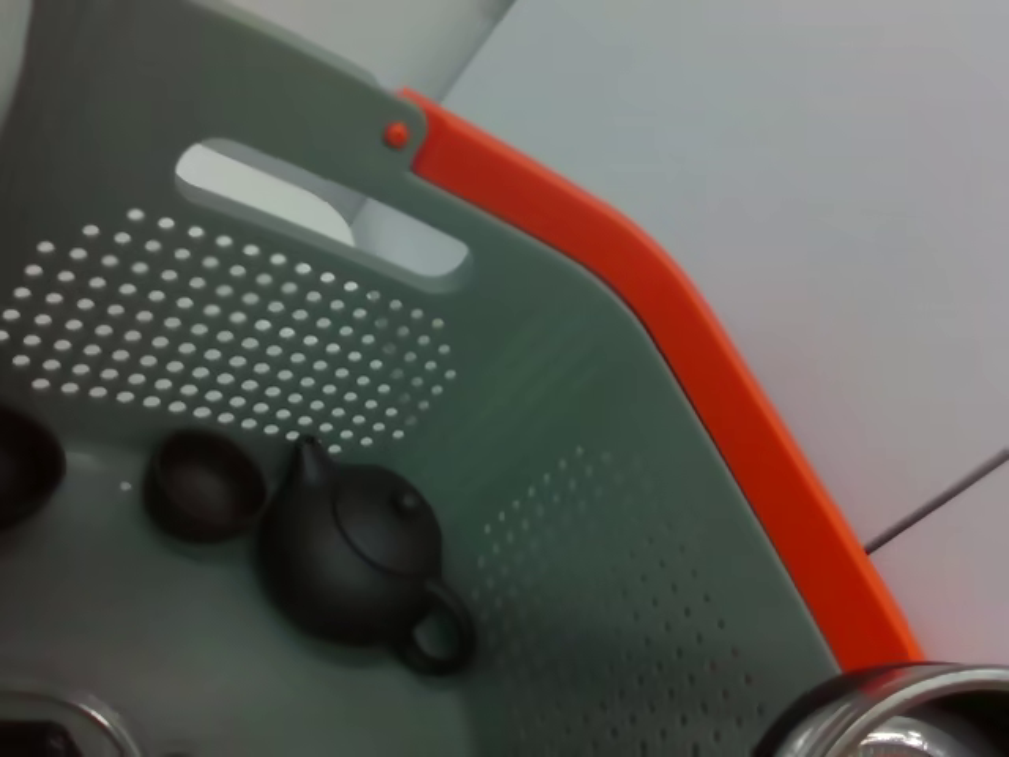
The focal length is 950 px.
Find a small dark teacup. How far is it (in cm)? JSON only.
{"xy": [207, 481], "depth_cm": 38.1}
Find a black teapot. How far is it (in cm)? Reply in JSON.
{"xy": [355, 552], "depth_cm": 36.3}
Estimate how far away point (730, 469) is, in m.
0.320
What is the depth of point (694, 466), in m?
0.332
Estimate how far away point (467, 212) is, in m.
0.336
